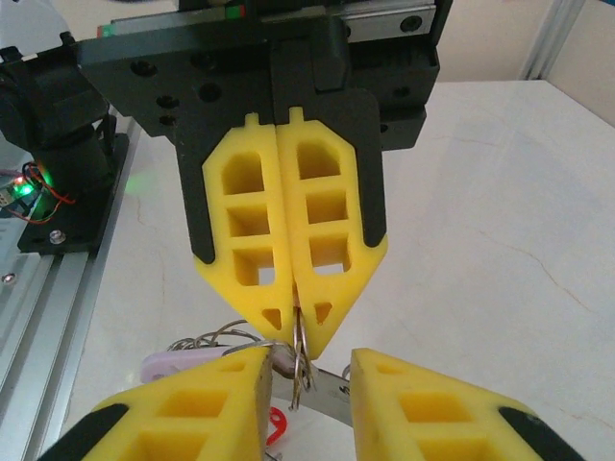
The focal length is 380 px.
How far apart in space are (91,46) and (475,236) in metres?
0.376

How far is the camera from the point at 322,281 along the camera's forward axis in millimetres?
98

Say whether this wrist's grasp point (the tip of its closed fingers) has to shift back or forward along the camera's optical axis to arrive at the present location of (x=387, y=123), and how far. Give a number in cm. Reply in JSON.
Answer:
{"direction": "forward", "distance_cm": 4.3}

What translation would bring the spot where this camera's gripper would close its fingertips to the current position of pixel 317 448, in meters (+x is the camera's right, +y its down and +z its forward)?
(0.006, 0.108, 0.149)

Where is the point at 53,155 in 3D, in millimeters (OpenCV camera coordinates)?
(-237, -71, 351)

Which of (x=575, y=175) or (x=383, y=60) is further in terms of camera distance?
(x=575, y=175)

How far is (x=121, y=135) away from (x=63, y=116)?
17.2 cm

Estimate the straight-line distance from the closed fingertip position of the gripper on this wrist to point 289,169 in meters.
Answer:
0.050

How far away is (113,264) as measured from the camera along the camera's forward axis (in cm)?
34.5

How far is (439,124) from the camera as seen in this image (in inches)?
21.82

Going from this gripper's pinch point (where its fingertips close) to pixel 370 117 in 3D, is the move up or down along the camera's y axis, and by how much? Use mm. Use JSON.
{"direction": "up", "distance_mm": 62}

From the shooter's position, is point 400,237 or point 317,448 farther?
point 400,237

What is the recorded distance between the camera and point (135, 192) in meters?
0.418

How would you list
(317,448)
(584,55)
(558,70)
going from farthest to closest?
1. (558,70)
2. (584,55)
3. (317,448)

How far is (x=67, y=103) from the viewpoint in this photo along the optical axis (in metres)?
0.321

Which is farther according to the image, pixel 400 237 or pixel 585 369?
pixel 400 237

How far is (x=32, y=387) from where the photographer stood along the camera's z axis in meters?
0.265

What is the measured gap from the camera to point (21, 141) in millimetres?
329

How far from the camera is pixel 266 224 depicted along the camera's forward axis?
0.345 feet

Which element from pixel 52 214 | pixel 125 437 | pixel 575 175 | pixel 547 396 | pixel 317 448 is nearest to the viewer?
pixel 125 437

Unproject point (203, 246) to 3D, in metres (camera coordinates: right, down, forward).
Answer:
(-0.026, 0.004, 0.098)

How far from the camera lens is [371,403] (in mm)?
69

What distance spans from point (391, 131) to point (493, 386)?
230mm

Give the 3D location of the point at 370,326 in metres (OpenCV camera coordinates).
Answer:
(0.053, 0.078, 0.310)

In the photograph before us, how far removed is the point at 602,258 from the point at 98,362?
0.466 meters

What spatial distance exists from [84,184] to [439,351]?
1.221 ft
